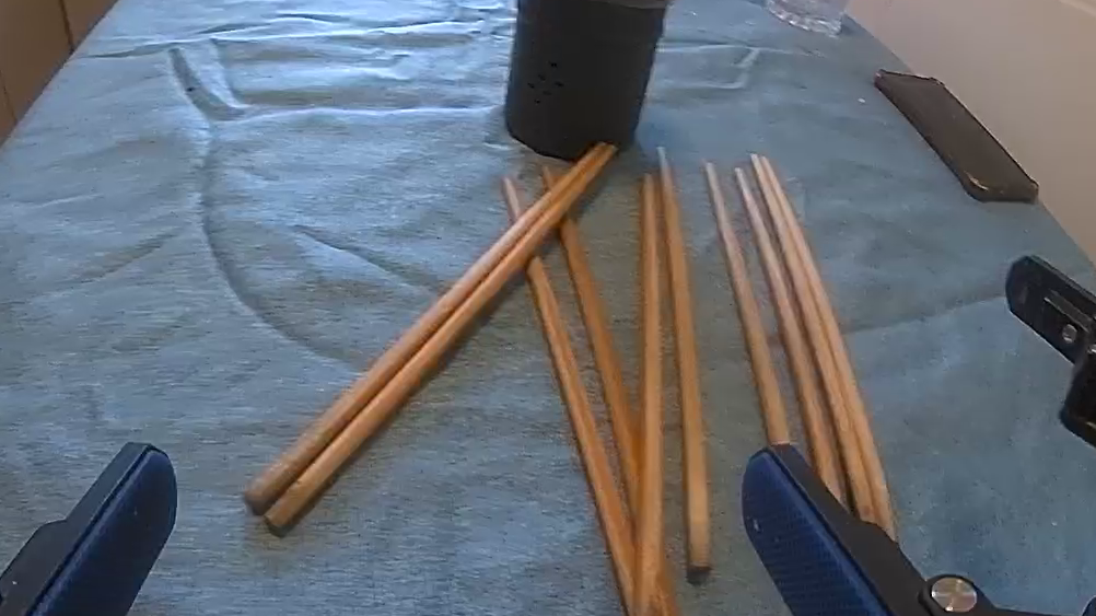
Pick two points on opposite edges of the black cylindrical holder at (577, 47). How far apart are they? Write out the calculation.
True size ≈ 7.0 cm
Edges: (513, 43), (654, 52)
Size in the image = √((654 − 513)² + (52 − 43)²) = 141 px
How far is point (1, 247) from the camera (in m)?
0.27
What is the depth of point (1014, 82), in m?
0.48
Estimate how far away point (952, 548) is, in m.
0.18
